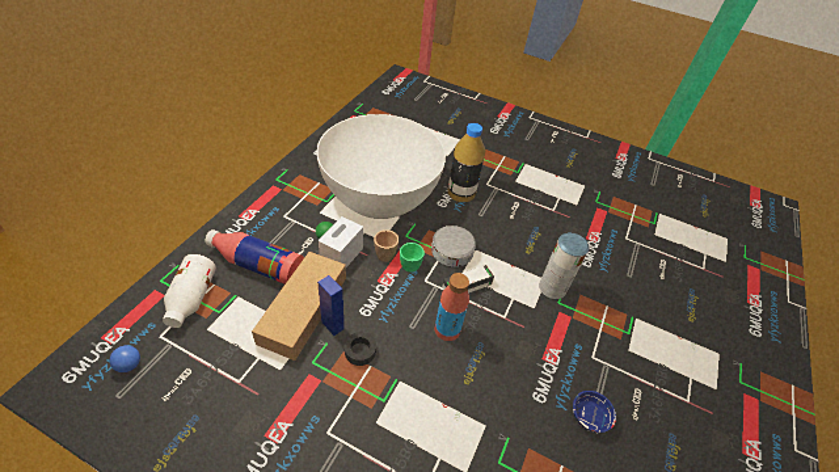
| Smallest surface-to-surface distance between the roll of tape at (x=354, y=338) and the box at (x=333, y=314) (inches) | 1.0 |
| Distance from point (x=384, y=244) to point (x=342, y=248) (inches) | 4.2 |
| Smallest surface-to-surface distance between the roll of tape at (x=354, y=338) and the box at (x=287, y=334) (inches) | 2.5 |
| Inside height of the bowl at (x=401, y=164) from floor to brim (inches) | 5.0 |
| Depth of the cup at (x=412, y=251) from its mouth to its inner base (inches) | 1.4 |
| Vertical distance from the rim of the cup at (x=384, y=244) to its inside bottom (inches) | 1.7 |
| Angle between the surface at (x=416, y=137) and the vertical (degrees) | 13 |
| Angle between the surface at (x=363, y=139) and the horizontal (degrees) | 68 |
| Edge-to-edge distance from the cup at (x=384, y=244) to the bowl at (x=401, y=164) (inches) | 1.2 |
